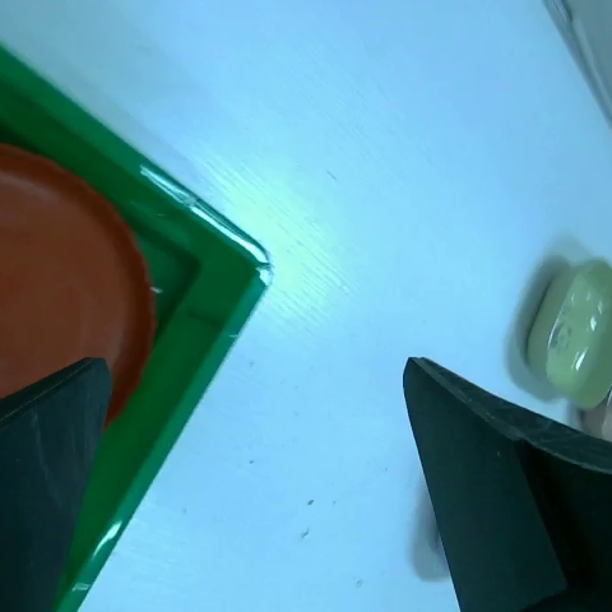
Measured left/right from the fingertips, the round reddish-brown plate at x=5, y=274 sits 13.5 centimeters left.
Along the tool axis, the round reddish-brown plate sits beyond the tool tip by 9.9 centimeters.
